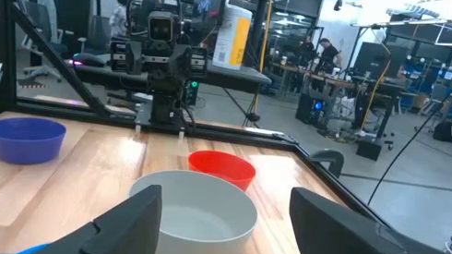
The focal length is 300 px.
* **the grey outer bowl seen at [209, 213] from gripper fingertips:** 322 millimeters.
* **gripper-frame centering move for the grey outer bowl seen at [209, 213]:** 3 millimeters to the left, then 182 millimeters down.
